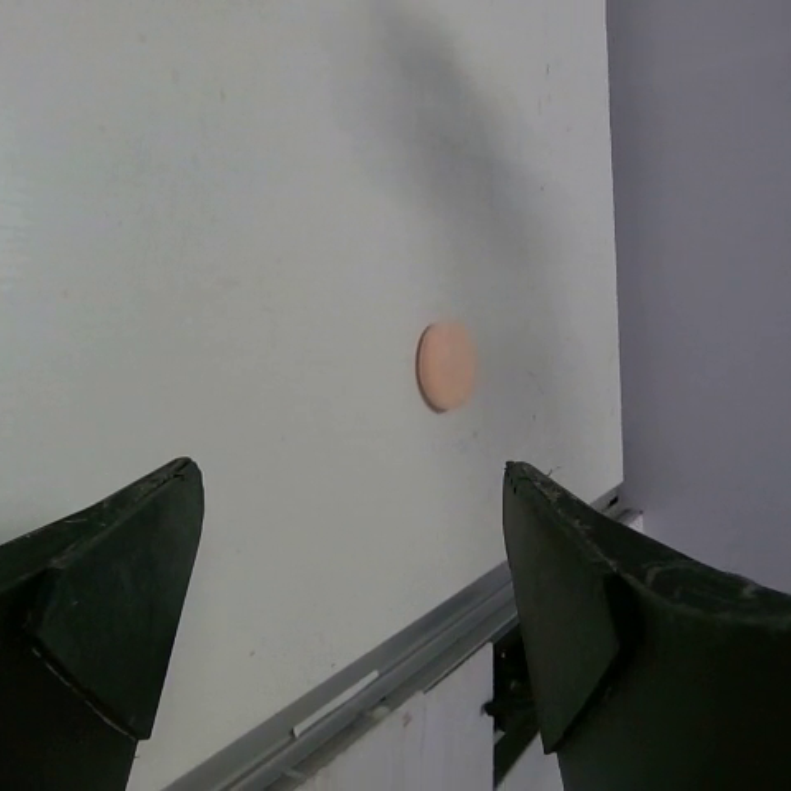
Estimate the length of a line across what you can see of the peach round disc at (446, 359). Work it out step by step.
True span: about 5.7 cm
Edges: (446, 323), (446, 411)
Apparent span = 411 - 323 = 88 px
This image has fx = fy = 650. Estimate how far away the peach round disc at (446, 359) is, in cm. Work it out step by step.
Depth = focal length * true span / apparent span = 650 * 5.7 / 88 = 42.1 cm
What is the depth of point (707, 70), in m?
0.687
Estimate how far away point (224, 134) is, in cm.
28.7
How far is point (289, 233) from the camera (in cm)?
31.9
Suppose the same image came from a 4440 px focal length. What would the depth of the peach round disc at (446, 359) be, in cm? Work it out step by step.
Depth = focal length * true span / apparent span = 4440 * 5.7 / 88 = 287.6 cm
